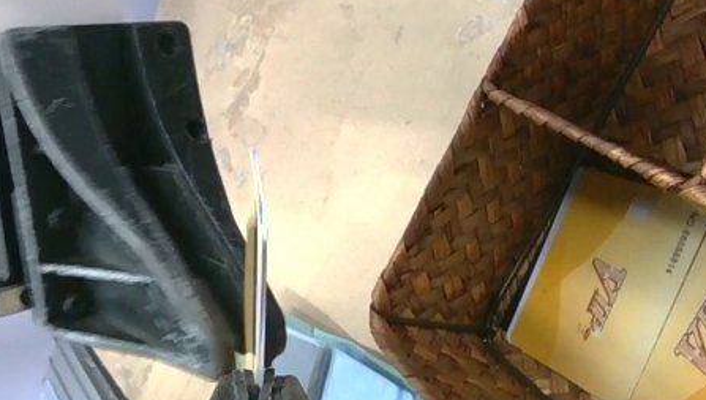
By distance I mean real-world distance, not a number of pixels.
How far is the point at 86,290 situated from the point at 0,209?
4.2 cm

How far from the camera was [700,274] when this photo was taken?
10.47 inches

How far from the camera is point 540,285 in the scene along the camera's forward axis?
316 mm

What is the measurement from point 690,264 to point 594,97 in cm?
8.1

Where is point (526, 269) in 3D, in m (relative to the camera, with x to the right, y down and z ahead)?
(0.080, 0.032, 0.329)

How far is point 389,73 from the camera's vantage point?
1.449 feet

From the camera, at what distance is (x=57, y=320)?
0.714 ft

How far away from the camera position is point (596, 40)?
0.290 metres

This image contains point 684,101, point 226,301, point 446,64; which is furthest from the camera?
point 446,64

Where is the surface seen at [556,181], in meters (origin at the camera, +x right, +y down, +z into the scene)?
(0.090, -0.008, 0.319)

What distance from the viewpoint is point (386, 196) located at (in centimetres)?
41.9

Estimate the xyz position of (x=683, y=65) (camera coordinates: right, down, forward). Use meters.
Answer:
(0.132, -0.054, 0.293)

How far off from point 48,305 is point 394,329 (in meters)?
0.141

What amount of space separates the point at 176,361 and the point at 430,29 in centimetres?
28.4

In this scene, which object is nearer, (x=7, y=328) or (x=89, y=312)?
(x=89, y=312)

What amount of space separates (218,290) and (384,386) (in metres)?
0.207

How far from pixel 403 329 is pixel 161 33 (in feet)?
0.512

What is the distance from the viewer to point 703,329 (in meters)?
0.259

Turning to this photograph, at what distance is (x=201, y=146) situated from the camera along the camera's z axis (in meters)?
0.223

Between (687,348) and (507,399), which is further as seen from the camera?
(507,399)

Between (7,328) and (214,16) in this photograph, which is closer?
(214,16)

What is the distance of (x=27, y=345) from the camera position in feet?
2.804

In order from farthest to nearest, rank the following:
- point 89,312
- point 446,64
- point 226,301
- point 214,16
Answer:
1. point 214,16
2. point 446,64
3. point 89,312
4. point 226,301
